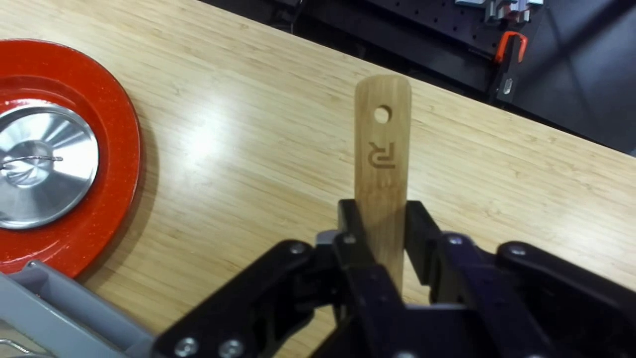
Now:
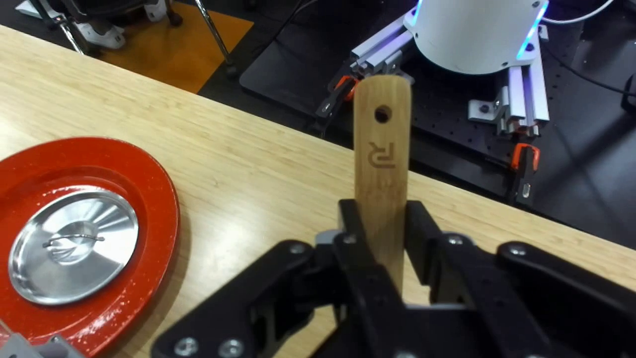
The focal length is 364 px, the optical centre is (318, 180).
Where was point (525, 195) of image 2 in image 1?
[506, 91]
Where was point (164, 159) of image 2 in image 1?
[113, 64]
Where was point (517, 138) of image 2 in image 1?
[505, 25]
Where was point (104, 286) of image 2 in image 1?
[73, 207]
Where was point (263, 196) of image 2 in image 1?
[230, 103]
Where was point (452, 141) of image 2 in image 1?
[435, 30]
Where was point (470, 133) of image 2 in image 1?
[456, 20]
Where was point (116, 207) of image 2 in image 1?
[68, 122]
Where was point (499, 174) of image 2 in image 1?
[482, 67]
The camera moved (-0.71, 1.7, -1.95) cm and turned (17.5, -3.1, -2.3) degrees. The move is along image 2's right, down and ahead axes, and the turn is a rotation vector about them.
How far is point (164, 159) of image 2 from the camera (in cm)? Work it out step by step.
Same point in image 1: (113, 64)
Lens distortion: small
Without the rotation = (113, 64) rotated by (-17.5, 3.1, 2.3) degrees = (150, 173)
Disparity in x = 150 − 164 = -14 px
Pixels from centre = 150 − 318 = -168 px
Depth = (focal length × move right − pixels from centre × move ahead) / disparity = (364 × (-0.71) − (-168) × (-1.95)) / (-14) = (-258.44 − 327.6) / (-14) = -586.04 / (-14) = 41.9 cm
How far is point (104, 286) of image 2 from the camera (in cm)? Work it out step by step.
Same point in image 1: (73, 207)
Lens distortion: small
Without the rotation = (73, 207) rotated by (-17.5, 3.1, 2.3) degrees = (82, 312)
Disparity in y = 312 − 286 = 26 px
Pixels from centre = 312 − 180 = 132 px
Depth = (focal length × move down − pixels from centre × move ahead) / disparity = (364 × 1.7 − 132 × (-1.95)) / 26 = (618.8 − (-257.4)) / 26 = 876.2 / 26 = 33.7 cm
